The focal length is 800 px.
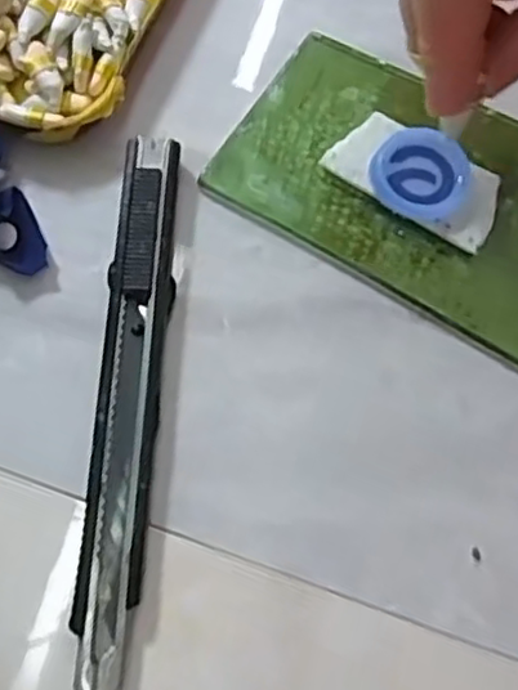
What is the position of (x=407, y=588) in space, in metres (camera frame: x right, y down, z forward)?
(0.033, 0.054, 0.206)

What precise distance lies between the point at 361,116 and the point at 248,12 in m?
0.053

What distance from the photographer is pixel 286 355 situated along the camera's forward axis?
0.217 m

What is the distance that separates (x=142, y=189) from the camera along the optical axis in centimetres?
21.2

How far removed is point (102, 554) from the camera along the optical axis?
196 mm

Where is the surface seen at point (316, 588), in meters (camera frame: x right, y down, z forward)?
(0.012, 0.055, 0.205)

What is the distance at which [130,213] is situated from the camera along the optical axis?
211 mm

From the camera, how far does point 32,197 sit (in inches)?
8.70

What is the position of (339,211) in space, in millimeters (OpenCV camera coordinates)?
(22, -37, 223)

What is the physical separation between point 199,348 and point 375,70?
102 mm

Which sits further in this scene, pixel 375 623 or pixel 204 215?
pixel 204 215

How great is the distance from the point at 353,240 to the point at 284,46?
0.228ft

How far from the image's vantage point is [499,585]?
208 millimetres

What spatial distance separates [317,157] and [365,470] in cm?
8.5

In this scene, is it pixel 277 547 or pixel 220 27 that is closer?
pixel 277 547

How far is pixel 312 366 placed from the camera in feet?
0.714

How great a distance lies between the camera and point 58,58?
0.218 meters

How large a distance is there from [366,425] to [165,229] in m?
0.072

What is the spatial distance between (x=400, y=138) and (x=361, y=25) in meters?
0.050

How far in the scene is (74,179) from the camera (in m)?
0.225

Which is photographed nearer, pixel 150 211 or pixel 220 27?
pixel 150 211
